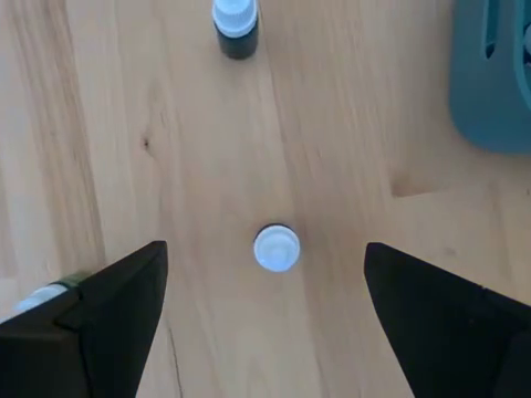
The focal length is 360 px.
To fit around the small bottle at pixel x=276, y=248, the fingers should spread 1.7 cm.
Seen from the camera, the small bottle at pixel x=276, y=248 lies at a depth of 13.1 cm.
